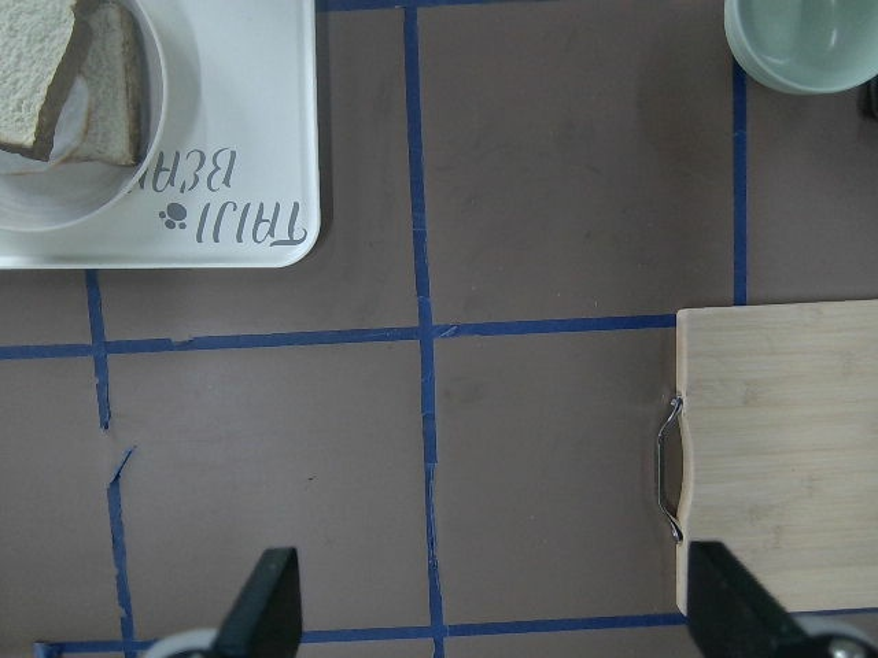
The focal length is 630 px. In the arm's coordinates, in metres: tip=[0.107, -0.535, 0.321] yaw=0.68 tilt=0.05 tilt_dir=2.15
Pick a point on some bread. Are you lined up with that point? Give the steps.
Bread: pixel (111, 69)
Where the gripper would land: (457, 385)
Offset right in the picture ≈ -0.233 m
Offset up in the picture ≈ 0.226 m
Picture right, in the arm's axes = (cos(yaw), sin(yaw)) = (cos(0.68), sin(0.68)) = (0.778, 0.629)
Picture up, in the arm's axes = (-sin(yaw), cos(yaw)) = (-0.629, 0.778)
Move = offset right × picture right + offset up × picture up = -0.233 × (0.778, 0.629) + 0.226 × (-0.629, 0.778) = (-0.323, 0.029) m
New position = tip + move = (0.107, -0.535) + (-0.323, 0.029) = (-0.216, -0.506) m
Length of the move = √((-0.323)² + 0.029²) = 0.324 m
Lined up (within 0.02 m)? 0.324 ≥ 0.02, so no
